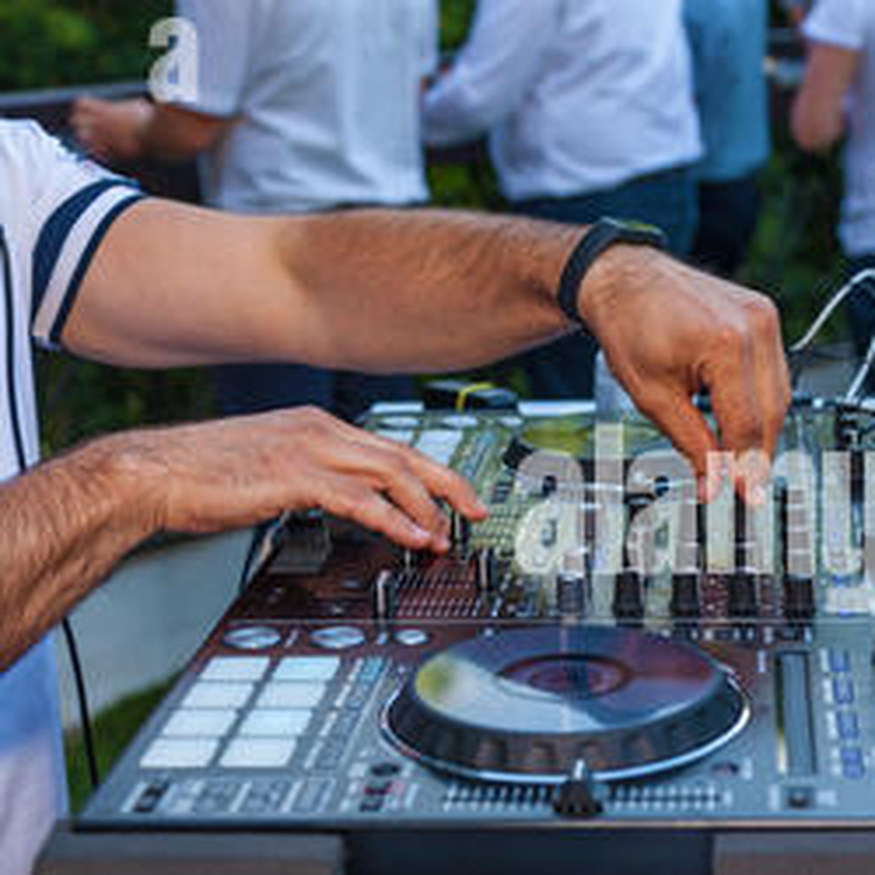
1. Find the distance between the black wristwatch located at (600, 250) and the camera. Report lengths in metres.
1.64
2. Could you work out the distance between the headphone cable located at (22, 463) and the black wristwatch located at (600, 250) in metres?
0.39
